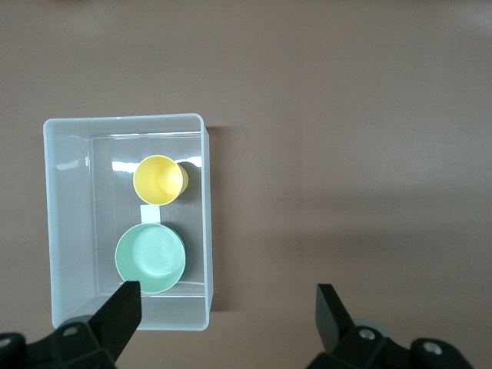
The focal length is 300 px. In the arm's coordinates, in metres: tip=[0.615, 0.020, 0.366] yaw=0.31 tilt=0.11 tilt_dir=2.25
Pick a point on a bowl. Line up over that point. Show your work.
Bowl: pixel (151, 257)
Spot straight below the gripper: (251, 224)
Error right in the image ≈ -0.185 m
Error up in the image ≈ -0.056 m
Image right, in the arm's axes = (cos(yaw), sin(yaw)) = (cos(0.31), sin(0.31)) = (0.952, 0.305)
Image up, in the arm's axes = (-sin(yaw), cos(yaw)) = (-0.305, 0.952)
Move = error right × image right + error up × image up = -0.185 × (0.952, 0.305) + (-0.056) × (-0.305, 0.952) = (-0.159, -0.110) m
Target = tip + move = (0.615, 0.020) + (-0.159, -0.110) = (0.456, -0.090) m
Distance to move = √((-0.159)² + (-0.110)²) = 0.193 m
Lined up already (within 0.02 m)? 0.193 ≥ 0.02, so no
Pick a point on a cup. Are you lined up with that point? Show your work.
Cup: pixel (158, 179)
Spot straight below the gripper: (251, 224)
Error right in the image ≈ -0.162 m
Error up in the image ≈ 0.084 m
Image right, in the arm's axes = (cos(yaw), sin(yaw)) = (cos(0.31), sin(0.31)) = (0.952, 0.305)
Image up, in the arm's axes = (-sin(yaw), cos(yaw)) = (-0.305, 0.952)
Move = error right × image right + error up × image up = -0.162 × (0.952, 0.305) + 0.084 × (-0.305, 0.952) = (-0.180, 0.031) m
Target = tip + move = (0.615, 0.020) + (-0.180, 0.031) = (0.435, 0.051) m
Distance to move = √((-0.180)² + 0.031²) = 0.183 m
Lined up (within 0.02 m)? 0.183 ≥ 0.02, so no
